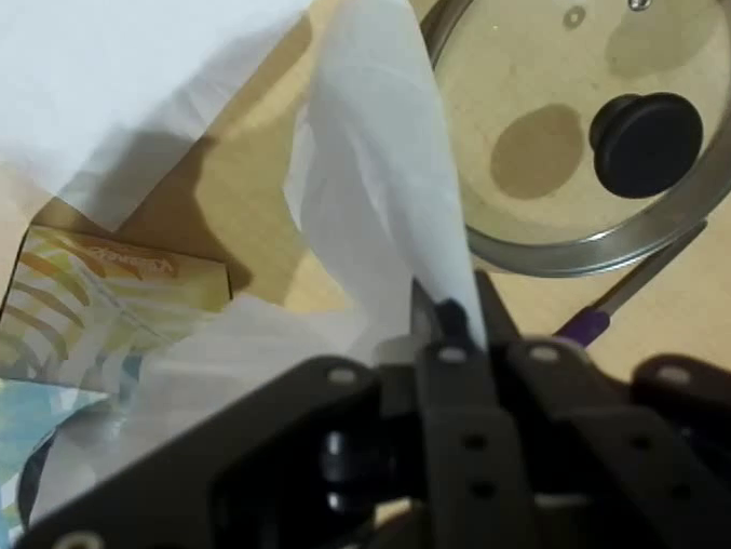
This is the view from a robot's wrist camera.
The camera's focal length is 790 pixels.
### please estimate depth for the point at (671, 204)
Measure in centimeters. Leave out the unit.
49.9

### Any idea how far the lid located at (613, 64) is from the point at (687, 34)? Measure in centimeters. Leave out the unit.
4.3

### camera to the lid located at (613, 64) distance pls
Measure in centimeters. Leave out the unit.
44.8

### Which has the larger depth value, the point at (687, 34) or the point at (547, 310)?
point at (547, 310)

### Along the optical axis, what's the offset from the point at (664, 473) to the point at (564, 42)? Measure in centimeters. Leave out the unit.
33.9

